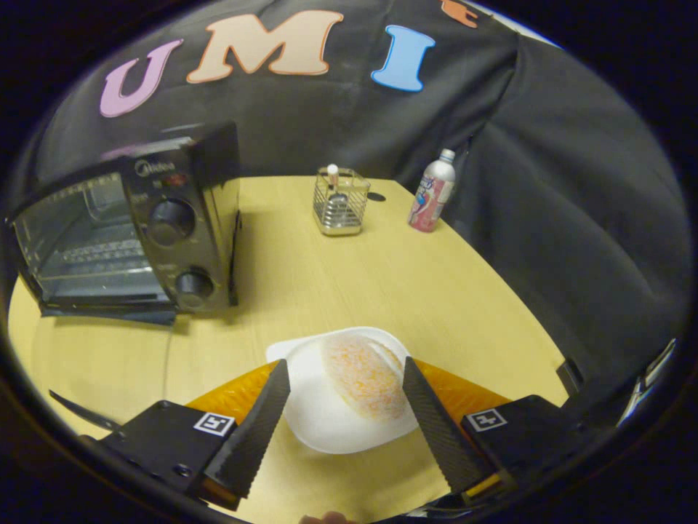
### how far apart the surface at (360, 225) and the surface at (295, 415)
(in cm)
36.6 centimeters

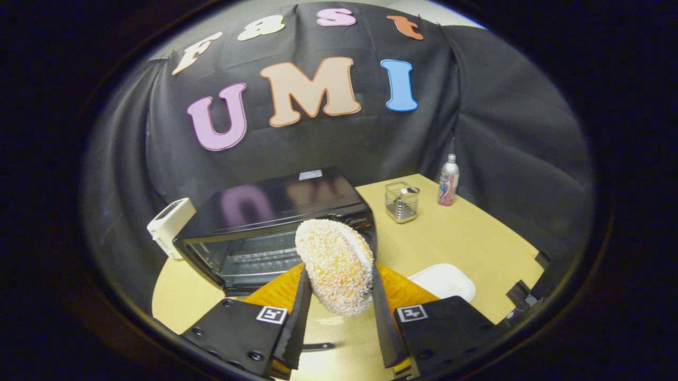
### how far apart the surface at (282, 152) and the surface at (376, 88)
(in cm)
47.2 centimeters

